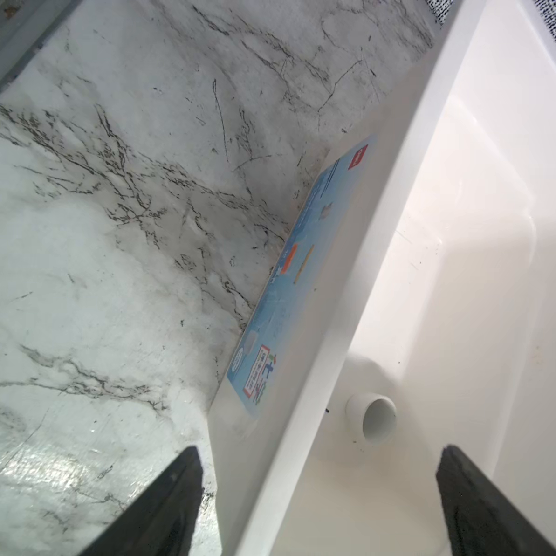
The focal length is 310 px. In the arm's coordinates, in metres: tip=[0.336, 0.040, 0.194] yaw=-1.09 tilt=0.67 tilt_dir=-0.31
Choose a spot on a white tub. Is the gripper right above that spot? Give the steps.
White tub: at (459, 313)
Where the gripper would land: (286, 437)
Offset right in the picture ≈ 0.250 m
Offset up in the picture ≈ 0.021 m
Picture right, in the arm's axes = (cos(yaw), sin(yaw)) = (cos(-1.09), sin(-1.09)) = (0.462, -0.887)
Picture up, in the arm's axes = (-sin(yaw), cos(yaw)) = (0.887, 0.462)
Move = offset right · picture right + offset up · picture up = 0.250 · (0.462, -0.887) + 0.021 · (0.887, 0.462) = (0.134, -0.212) m
Target = tip + move = (0.336, 0.040) + (0.134, -0.212) = (0.470, -0.172) m
Distance to move = √(0.134² + (-0.212)²) = 0.251 m
Lined up (within 0.02 m)? 0.251 ≥ 0.02, so no
